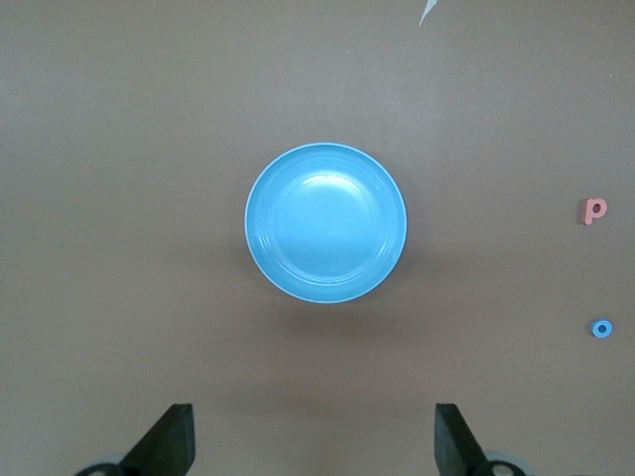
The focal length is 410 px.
Measured along the approach axis, the fingertips are short of the round glossy medium-blue plate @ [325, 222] by 0.361 metres.
